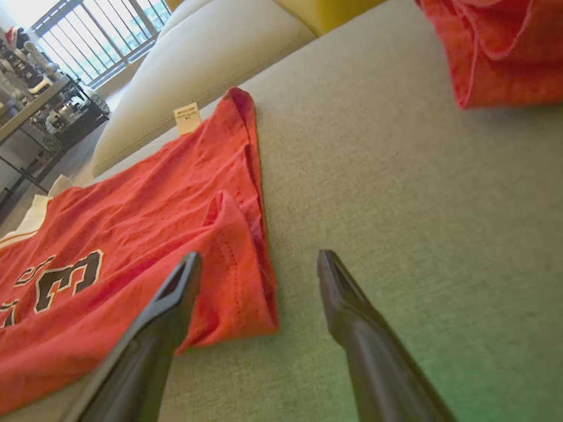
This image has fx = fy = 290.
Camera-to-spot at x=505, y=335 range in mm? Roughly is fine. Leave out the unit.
105
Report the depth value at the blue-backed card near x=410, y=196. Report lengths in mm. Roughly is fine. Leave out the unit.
not visible
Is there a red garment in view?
yes
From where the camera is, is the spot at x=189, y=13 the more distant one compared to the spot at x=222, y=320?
yes
